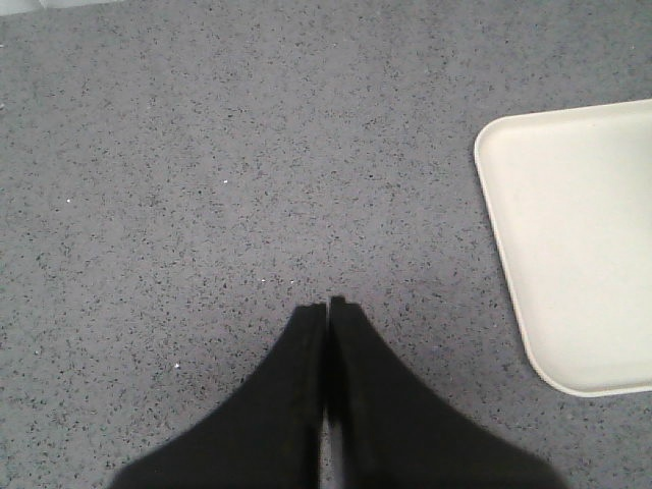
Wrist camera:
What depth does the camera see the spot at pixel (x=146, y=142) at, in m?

Around 0.445 m.

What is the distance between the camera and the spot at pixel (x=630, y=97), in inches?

Around 17.0 in.

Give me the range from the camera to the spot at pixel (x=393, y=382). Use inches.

Around 3.2 in.

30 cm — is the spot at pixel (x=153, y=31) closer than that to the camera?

No.

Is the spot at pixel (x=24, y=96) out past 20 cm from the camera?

Yes.

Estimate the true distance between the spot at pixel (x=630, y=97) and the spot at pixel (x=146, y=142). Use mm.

Around 421 mm.

